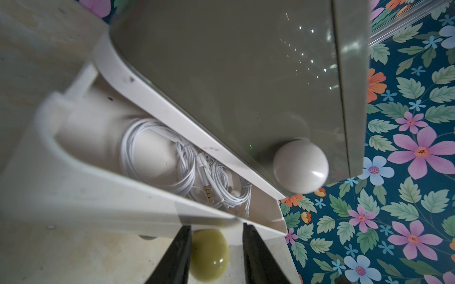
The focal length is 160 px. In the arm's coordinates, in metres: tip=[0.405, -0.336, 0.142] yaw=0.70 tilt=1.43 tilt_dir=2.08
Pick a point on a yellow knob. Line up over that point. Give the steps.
Yellow knob: pixel (209, 256)
Where the gripper would land: (110, 269)
Error right in the image ≈ -0.010 m, after correcting for the viewing angle (in raw pixels, the point is right of the landing spot)
Error up in the image ≈ -0.013 m, after correcting for the viewing angle (in raw pixels, the point is above the landing spot)
Image right, in the arm's axes = (cos(yaw), sin(yaw)) = (cos(0.70), sin(0.70)) = (0.765, 0.644)
Image up, in the arm's axes = (-sin(yaw), cos(yaw)) = (-0.644, 0.765)
Move = error right × image right + error up × image up = -0.010 × (0.765, 0.644) + (-0.013) × (-0.644, 0.765) = (0.001, -0.016) m
New position = tip + move = (0.405, -0.336) + (0.001, -0.016) = (0.406, -0.352) m
Distance to move = √(0.001² + (-0.016)²) = 0.016 m
Lined up before moving (within 0.02 m)? 0.016 < 0.02, so yes
